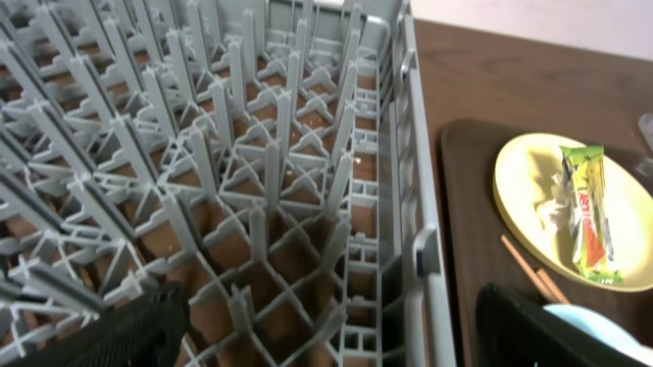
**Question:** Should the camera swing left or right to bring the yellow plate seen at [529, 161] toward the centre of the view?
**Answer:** right

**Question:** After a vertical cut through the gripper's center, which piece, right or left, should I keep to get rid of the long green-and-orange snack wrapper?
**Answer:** left

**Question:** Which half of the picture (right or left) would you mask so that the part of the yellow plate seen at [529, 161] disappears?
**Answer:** right

